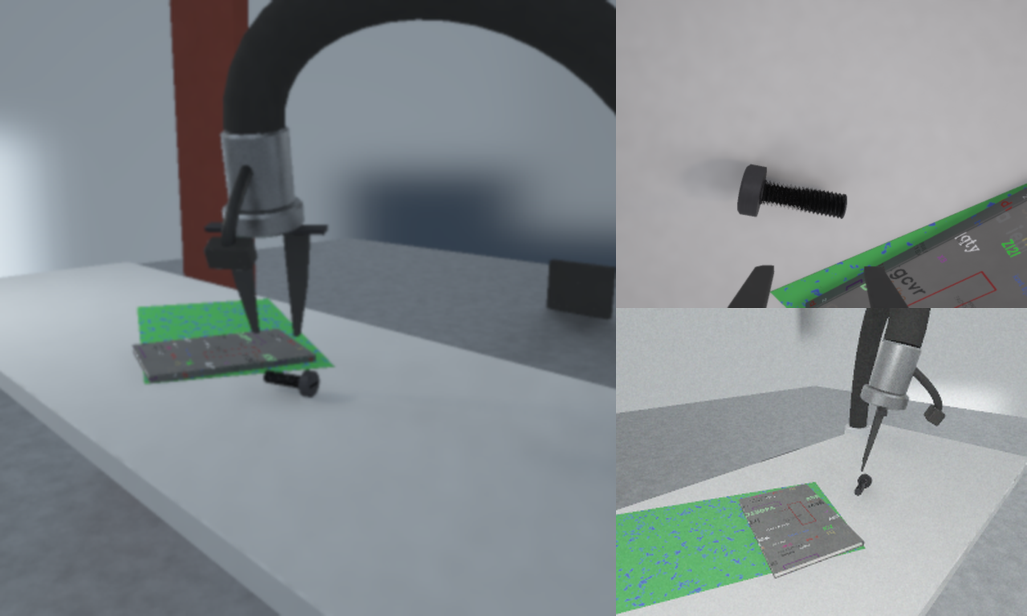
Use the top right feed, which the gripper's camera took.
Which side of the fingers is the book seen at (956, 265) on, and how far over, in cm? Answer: right: 9.9 cm
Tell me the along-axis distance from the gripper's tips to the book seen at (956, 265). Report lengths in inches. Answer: 2.8 in
